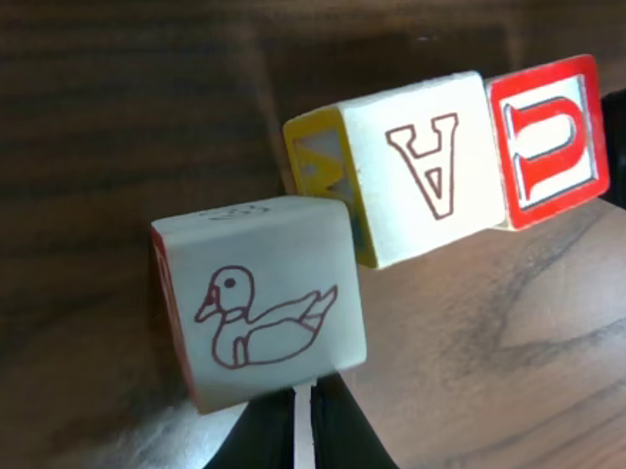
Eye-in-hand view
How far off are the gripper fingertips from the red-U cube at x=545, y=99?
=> 77 mm.
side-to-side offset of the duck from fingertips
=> 6 mm to the left.
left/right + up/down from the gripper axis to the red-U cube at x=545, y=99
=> 48 mm to the right; 56 mm up.
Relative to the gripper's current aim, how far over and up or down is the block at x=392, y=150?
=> 16 mm to the right; 49 mm up.
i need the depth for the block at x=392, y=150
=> 80 mm.
